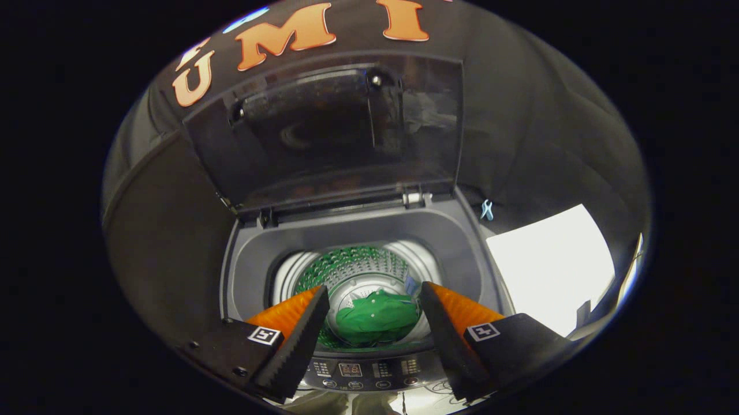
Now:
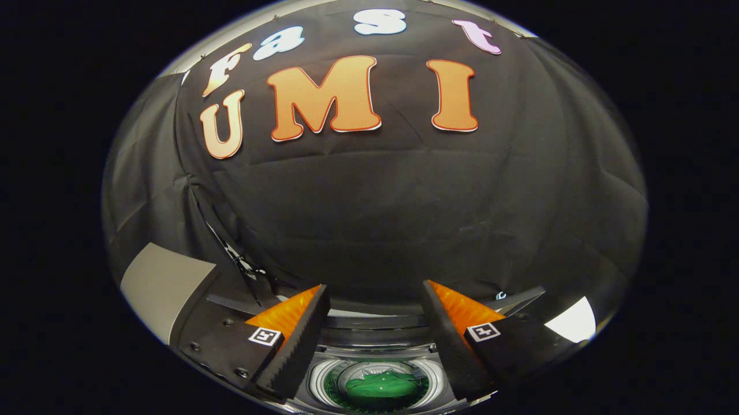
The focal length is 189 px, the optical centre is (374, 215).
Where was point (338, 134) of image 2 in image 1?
[297, 52]
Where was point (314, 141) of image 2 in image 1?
[276, 61]
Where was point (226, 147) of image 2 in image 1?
[195, 93]
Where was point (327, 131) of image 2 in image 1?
[288, 52]
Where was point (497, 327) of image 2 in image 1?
on the gripper
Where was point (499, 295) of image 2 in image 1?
[484, 204]
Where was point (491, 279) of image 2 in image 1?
[473, 183]
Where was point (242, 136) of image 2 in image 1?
[211, 79]
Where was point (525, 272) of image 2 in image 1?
[507, 181]
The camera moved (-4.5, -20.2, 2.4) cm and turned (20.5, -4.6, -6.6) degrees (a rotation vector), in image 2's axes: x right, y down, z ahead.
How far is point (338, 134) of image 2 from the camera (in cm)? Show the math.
Same point in image 1: (297, 52)
Lens distortion: too large to triangulate
Depth ~ 54.9 cm
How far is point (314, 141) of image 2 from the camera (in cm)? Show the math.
Same point in image 1: (276, 61)
Lens distortion: too large to triangulate
Depth ~ 56.5 cm
